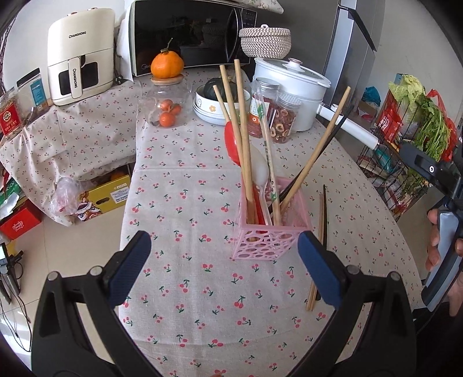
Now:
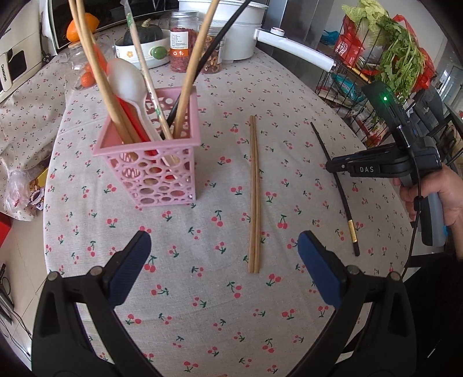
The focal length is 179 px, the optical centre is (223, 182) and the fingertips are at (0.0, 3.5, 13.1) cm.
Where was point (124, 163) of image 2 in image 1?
[255, 233]
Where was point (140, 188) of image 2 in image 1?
[248, 248]
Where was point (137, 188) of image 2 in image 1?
[246, 247]
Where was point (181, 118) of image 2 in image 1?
[287, 203]
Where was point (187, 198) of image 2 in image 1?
[273, 257]
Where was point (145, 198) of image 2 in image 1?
[245, 253]
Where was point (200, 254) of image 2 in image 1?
[277, 297]
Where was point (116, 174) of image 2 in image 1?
[241, 238]
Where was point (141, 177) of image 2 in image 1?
[257, 242]
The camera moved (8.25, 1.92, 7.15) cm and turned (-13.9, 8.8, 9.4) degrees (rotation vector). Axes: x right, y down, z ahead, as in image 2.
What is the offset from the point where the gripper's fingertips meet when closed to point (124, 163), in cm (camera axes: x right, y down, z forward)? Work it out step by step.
Match in image 1: (255, 233)
Lens distortion: too large to triangulate
Estimated depth ≈ 11.6 cm
Right of the camera ≈ -7.3 cm
Down from the camera ≈ -1.4 cm
From the fingertips = (right, down, depth) − fingertips = (-7.3, -1.4, 11.6) − (0.0, 3.5, 13.1) = (-7.3, -4.9, -1.5) cm
Would the fingertips close on that exact spot? no
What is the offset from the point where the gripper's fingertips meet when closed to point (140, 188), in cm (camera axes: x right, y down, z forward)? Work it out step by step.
Match in image 1: (248, 248)
Lens distortion: too large to triangulate
Estimated depth ≈ 15.1 cm
Right of the camera ≈ -7.6 cm
Down from the camera ≈ 0.6 cm
From the fingertips = (right, down, depth) − fingertips = (-7.6, 0.6, 15.1) − (0.0, 3.5, 13.1) = (-7.6, -2.9, 2.0) cm
Would the fingertips close on that exact spot? no
